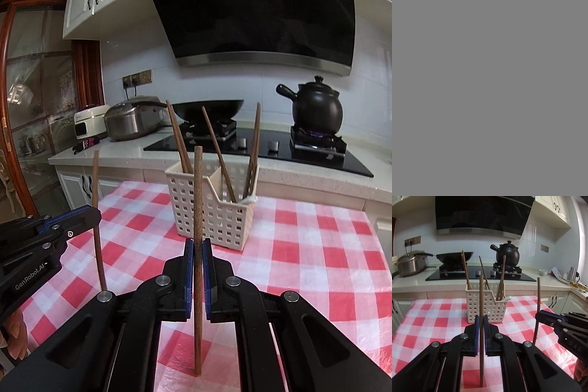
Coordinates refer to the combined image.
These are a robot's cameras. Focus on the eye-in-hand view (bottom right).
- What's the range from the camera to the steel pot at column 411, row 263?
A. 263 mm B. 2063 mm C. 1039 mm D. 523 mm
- D
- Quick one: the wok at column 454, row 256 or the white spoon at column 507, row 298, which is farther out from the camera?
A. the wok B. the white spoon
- A
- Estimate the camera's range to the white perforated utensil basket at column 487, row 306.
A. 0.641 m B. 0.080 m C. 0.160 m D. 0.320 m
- D
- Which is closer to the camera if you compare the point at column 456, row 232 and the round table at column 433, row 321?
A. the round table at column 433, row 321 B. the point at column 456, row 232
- A
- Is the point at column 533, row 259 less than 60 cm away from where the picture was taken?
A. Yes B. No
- B
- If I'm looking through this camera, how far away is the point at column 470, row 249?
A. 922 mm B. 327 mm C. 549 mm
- A
